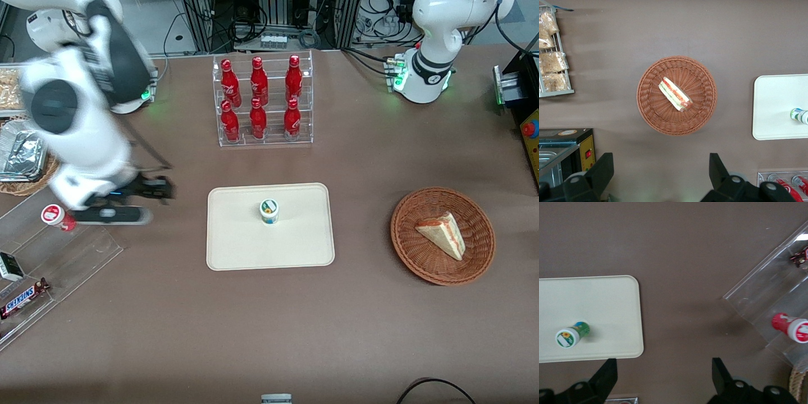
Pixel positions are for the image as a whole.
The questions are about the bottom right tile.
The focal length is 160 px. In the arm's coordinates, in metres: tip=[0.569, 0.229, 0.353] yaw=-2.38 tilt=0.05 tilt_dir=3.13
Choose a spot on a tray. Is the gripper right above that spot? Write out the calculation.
Tray: at (610, 307)
Where the gripper would land: (668, 301)
Error right in the image ≈ -0.181 m
Error up in the image ≈ -0.015 m
Image right, in the arm's axes = (cos(yaw), sin(yaw)) = (cos(-2.38), sin(-2.38)) = (-0.724, -0.690)
Image up, in the arm's axes = (-sin(yaw), cos(yaw)) = (0.690, -0.724)
Move = error right * image right + error up * image up = -0.181 * (-0.724, -0.690) + (-0.015) * (0.690, -0.724) = (0.121, 0.136) m
New position = tip + move = (0.569, 0.229) + (0.121, 0.136) = (0.690, 0.365) m
Distance to move = sqrt(0.121^2 + 0.136^2) = 0.182 m
Lined up (within 0.02 m)? 0.182 >= 0.02, so no
